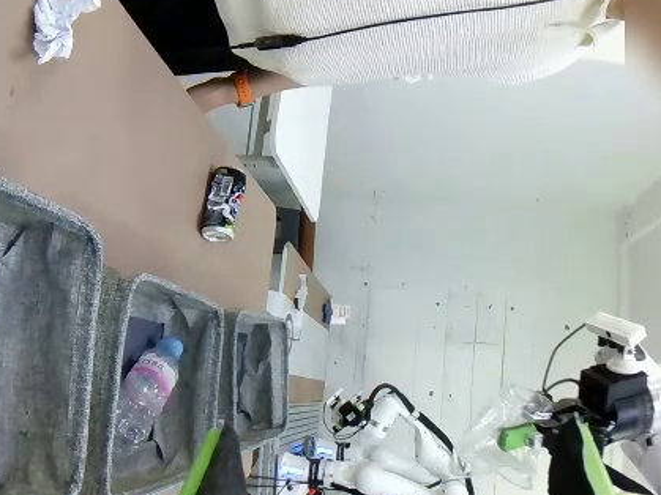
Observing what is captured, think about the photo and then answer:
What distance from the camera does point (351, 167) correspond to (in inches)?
146.98

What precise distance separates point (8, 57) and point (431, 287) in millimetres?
3558

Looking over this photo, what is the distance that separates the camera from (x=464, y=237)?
3.86 m

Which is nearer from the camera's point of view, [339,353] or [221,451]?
[221,451]

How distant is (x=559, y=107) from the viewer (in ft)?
9.03

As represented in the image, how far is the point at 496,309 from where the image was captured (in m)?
3.71

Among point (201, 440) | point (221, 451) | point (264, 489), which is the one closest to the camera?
point (221, 451)

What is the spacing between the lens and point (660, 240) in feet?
10.11

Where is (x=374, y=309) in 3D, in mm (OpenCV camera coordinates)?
(296, 417, 3828)

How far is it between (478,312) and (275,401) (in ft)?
9.43

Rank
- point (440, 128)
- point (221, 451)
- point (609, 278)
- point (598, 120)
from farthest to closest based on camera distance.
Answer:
point (609, 278)
point (440, 128)
point (598, 120)
point (221, 451)

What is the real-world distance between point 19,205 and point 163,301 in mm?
337

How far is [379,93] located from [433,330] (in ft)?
5.38

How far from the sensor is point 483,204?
3893 millimetres

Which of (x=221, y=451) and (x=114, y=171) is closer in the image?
(x=221, y=451)

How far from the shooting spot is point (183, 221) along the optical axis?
793 mm

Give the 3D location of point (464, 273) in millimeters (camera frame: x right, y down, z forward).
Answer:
(905, 171, 3801)

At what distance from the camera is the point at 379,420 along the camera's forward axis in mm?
2050

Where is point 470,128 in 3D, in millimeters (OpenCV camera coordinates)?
(781, -678, 3117)

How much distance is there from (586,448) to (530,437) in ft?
1.53

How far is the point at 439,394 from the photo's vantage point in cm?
362.0

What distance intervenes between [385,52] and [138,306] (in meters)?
0.46

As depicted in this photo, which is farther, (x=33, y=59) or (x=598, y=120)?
(x=598, y=120)
